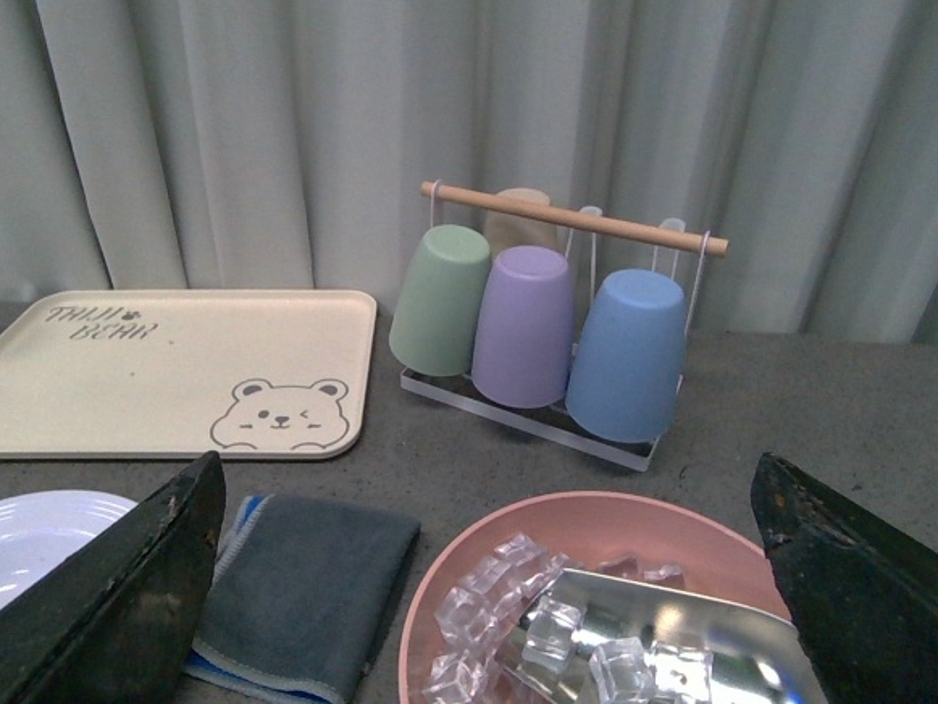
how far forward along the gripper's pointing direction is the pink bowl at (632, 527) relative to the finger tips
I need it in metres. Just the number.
0.171

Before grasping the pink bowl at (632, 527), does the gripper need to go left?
No.

